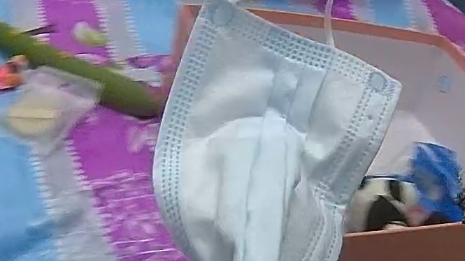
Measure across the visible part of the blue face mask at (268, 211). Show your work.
Real size ≈ 7.3 cm
Opposite edges: (151, 167), (342, 240)
Size in the image = √((342 − 151)² + (240 − 167)²) = 204 px
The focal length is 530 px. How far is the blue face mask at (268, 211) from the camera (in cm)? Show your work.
Depth = focal length × real size ÷ size in the image = 530 × 7.3 ÷ 204 = 19.0 cm
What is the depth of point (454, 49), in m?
0.60
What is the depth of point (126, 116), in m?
0.53
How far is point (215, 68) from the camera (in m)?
0.20
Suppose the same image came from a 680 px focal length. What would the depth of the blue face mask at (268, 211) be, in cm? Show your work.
Depth = focal length × real size ÷ size in the image = 680 × 7.3 ÷ 204 = 24.3 cm
